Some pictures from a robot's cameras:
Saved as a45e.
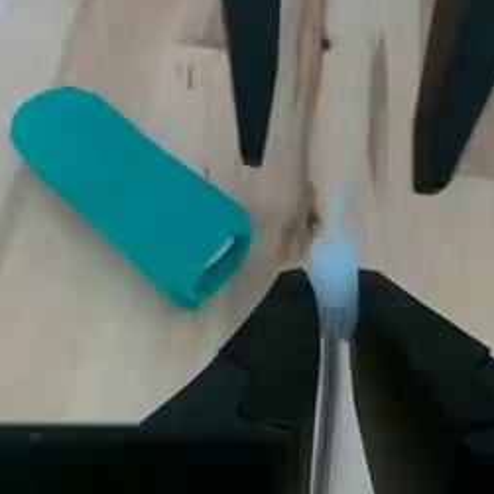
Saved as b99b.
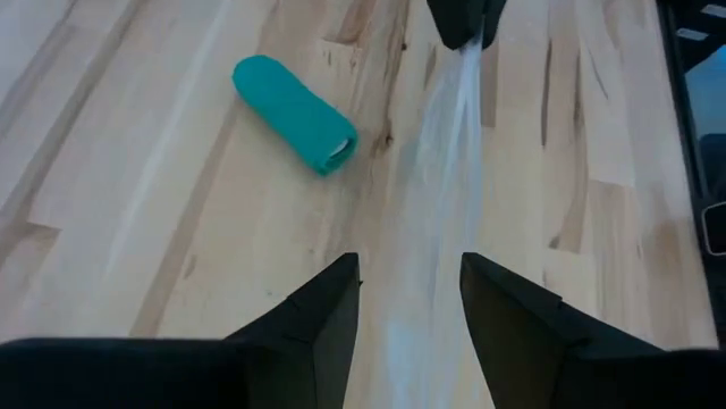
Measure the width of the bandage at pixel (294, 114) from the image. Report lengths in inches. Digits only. 1.7
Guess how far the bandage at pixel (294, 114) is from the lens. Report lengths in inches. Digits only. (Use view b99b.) 11.0
